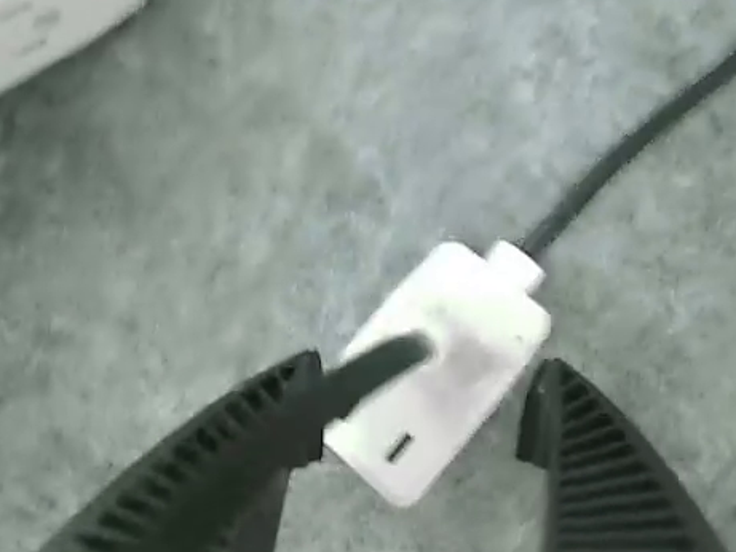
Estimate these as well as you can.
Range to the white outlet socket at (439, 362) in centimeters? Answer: 14.7 centimetres
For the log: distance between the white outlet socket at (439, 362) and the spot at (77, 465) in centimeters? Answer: 8.5 centimetres
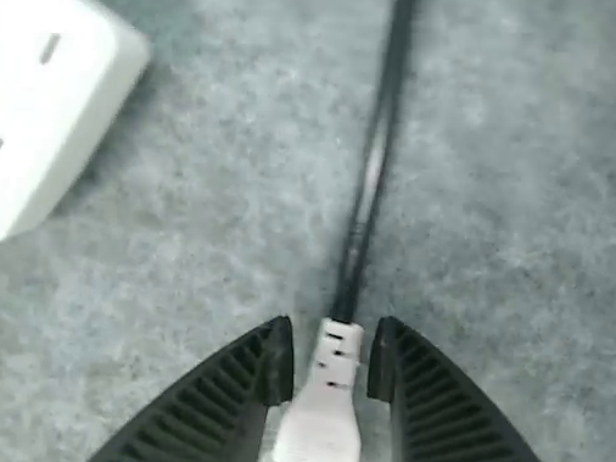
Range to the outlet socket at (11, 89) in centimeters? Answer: 10.2 centimetres
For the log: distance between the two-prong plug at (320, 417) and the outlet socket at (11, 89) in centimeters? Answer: 9.1 centimetres
